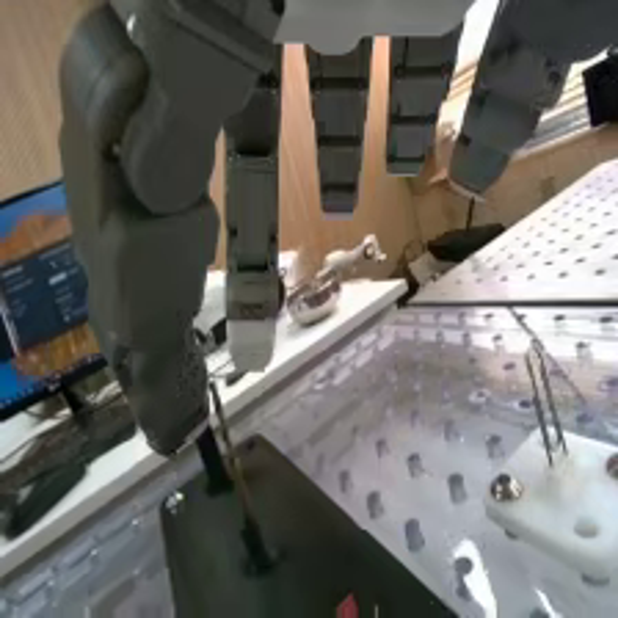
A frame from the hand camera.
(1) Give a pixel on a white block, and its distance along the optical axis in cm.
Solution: (555,500), 11 centimetres
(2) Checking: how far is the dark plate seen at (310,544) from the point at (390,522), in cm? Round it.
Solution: 3
